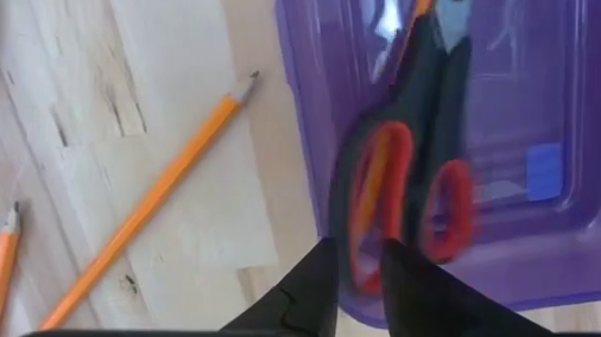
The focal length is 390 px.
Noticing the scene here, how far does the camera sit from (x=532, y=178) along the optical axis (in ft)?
0.53

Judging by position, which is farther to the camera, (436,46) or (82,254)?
(82,254)

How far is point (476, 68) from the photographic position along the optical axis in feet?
0.50

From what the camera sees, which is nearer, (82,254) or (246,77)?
(246,77)

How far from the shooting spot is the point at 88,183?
0.587ft

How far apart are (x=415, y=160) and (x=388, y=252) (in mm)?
67

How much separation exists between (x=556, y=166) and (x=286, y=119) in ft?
0.39

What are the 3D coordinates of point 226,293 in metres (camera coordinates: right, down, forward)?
(-0.036, 0.061, 0.187)

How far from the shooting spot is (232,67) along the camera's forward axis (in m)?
0.16

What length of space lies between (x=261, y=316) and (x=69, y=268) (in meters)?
0.17

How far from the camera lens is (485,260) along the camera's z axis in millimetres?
163

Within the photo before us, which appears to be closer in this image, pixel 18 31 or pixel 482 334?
pixel 482 334

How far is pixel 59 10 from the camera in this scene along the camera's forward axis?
163 millimetres

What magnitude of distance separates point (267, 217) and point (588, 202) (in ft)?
0.47

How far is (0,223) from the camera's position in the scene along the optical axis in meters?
0.19

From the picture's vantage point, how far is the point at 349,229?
142mm

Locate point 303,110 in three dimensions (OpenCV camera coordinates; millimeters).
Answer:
(2, -24, 164)

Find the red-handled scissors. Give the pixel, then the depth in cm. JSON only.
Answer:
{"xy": [409, 196], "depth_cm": 15.3}
